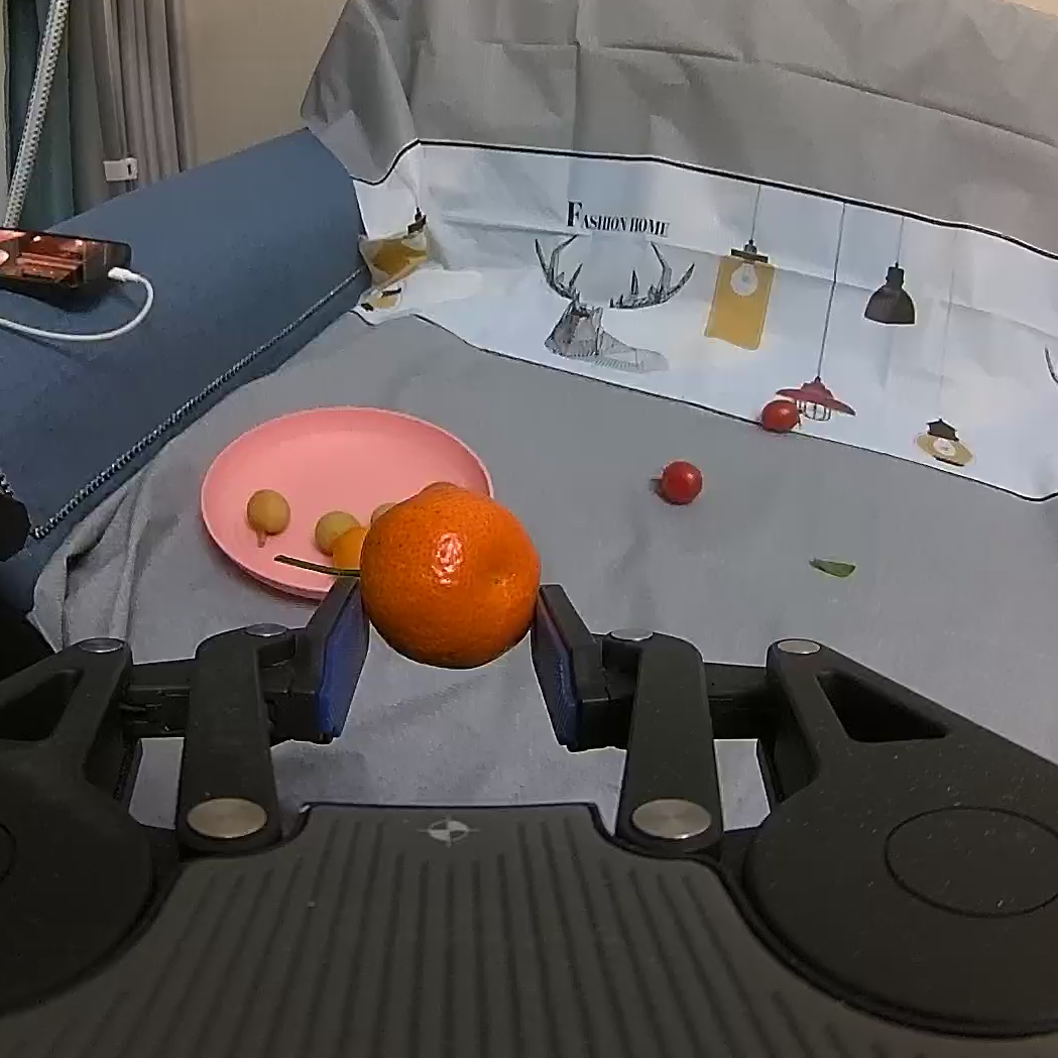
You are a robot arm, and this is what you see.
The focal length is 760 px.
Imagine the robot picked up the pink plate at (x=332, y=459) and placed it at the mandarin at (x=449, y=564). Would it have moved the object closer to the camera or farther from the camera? closer
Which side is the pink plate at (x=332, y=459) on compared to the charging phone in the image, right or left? right
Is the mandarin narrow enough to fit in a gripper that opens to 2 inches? Yes.
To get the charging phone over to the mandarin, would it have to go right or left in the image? right
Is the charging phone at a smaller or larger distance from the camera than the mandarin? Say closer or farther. farther
